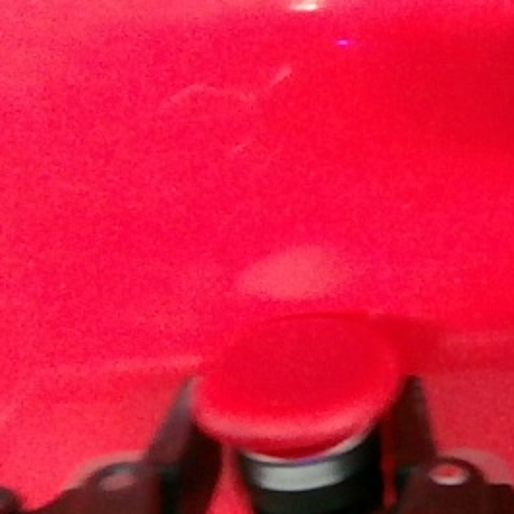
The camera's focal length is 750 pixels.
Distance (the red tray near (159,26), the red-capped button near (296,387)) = 7.4 centimeters
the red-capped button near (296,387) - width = 3.5 centimeters
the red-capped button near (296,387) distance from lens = 12.8 centimeters
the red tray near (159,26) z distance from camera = 14.7 centimeters
